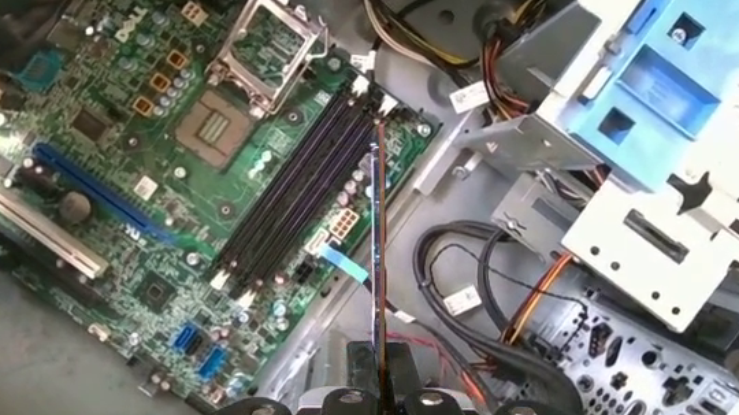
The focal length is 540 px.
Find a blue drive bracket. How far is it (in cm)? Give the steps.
Location: (671, 77)
Opposite edges: (622, 35), (716, 106)
Apparent size = sqrt((716 - 622)^2 + (106 - 35)^2) = 118 px
Physical size ≈ 4.4 cm
Depth = focal length * physical size / apparent size = 540 * 4.4 / 118 = 20.1 cm
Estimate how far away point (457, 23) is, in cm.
36.1
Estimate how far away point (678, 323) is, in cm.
21.1
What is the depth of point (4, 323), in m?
0.317
